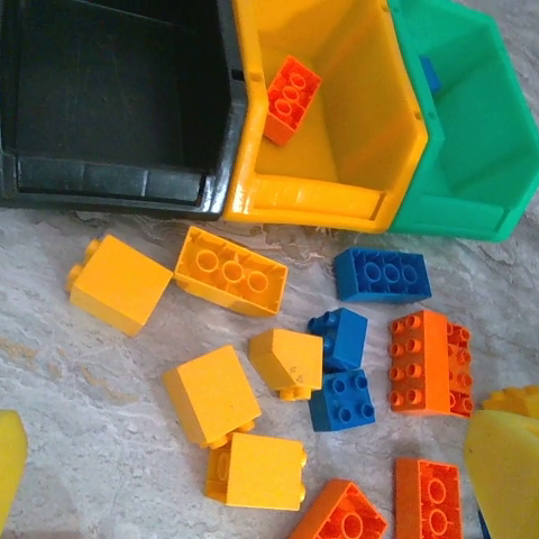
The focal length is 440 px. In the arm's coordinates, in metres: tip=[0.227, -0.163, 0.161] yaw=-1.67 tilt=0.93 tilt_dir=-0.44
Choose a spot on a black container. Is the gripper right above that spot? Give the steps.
Black container: pixel (111, 101)
Spot straight below the gripper: (122, 448)
Error right in the image ≈ -0.030 m
Error up in the image ≈ 0.203 m
Image right, in the arm's axes = (cos(yaw), sin(yaw)) = (cos(-1.67), sin(-1.67)) = (-0.099, -0.995)
Image up, in the arm's axes = (-sin(yaw), cos(yaw)) = (0.995, -0.099)
Move = error right × image right + error up × image up = -0.030 × (-0.099, -0.995) + 0.203 × (0.995, -0.099) = (0.205, 0.010) m
Goal = tip + move = (0.227, -0.163) + (0.205, 0.010) = (0.432, -0.153) m
Distance to move = √(0.205² + 0.010²) = 0.205 m
Lined up (within 0.02 m)? 0.205 ≥ 0.02, so no
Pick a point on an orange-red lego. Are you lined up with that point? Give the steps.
Orange-red lego: pixel (293, 89)
Spot straight below the gripper: (122, 448)
Error right in the image ≈ 0.090 m
Error up in the image ≈ 0.239 m
Image right, in the arm's axes = (cos(yaw), sin(yaw)) = (cos(-1.67), sin(-1.67)) = (-0.099, -0.995)
Image up, in the arm's axes = (-sin(yaw), cos(yaw)) = (0.995, -0.099)
Move = error right × image right + error up × image up = 0.090 × (-0.099, -0.995) + 0.239 × (0.995, -0.099) = (0.229, -0.113) m
Goal = tip + move = (0.227, -0.163) + (0.229, -0.113) = (0.456, -0.276) m
Distance to move = √(0.229² + (-0.113)²) = 0.255 m
Lined up (within 0.02 m)? 0.255 ≥ 0.02, so no
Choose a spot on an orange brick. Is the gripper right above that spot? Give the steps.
Orange brick: pixel (428, 508)
Spot straight below the gripper: (122, 448)
Error right in the image ≈ 0.173 m
Error up in the image ≈ -0.031 m
Image right, in the arm's axes = (cos(yaw), sin(yaw)) = (cos(-1.67), sin(-1.67)) = (-0.099, -0.995)
Image up, in the arm's axes = (-sin(yaw), cos(yaw)) = (0.995, -0.099)
Move = error right × image right + error up × image up = 0.173 × (-0.099, -0.995) + (-0.031) × (0.995, -0.099) = (-0.048, -0.169) m
Goal = tip + move = (0.227, -0.163) + (-0.048, -0.169) = (0.179, -0.332) m
Distance to move = √((-0.048)² + (-0.169)²) = 0.176 m
Lined up (within 0.02 m)? 0.176 ≥ 0.02, so no
